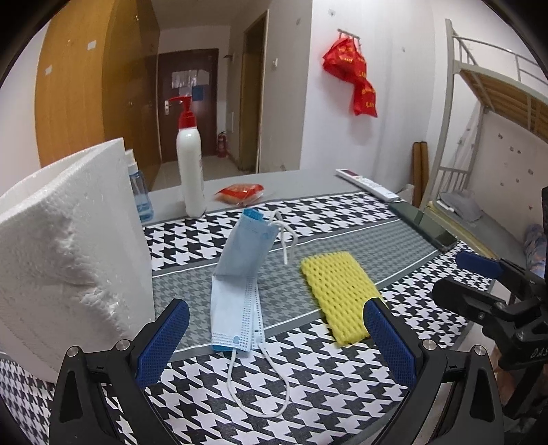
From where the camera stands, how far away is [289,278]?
0.784 feet

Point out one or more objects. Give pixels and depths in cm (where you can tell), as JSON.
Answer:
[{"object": "yellow foam mesh sleeve", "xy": [337, 291]}, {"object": "pale blue pleated face mask", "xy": [239, 291], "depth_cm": 21.0}, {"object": "white styrofoam box", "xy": [65, 246]}]

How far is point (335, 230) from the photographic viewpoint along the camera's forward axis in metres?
0.33

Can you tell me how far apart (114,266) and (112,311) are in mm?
32

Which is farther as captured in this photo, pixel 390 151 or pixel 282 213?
pixel 390 151

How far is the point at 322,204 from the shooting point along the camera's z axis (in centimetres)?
39.5

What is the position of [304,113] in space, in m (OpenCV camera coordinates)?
(0.185, -0.808, 1.183)

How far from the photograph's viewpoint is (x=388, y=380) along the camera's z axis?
13.5 cm

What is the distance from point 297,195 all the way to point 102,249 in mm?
374

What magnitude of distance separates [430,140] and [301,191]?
228.9cm

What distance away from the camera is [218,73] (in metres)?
2.69

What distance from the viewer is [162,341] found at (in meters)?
0.08

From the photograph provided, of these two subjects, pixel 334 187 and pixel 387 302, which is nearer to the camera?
pixel 387 302

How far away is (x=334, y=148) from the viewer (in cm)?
139.9

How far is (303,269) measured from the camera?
24.0 cm

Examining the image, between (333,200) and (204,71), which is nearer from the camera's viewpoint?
(333,200)

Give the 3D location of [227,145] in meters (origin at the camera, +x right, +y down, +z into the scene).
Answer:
(-0.842, -1.607, 3.350)

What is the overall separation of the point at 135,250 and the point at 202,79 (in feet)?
12.50
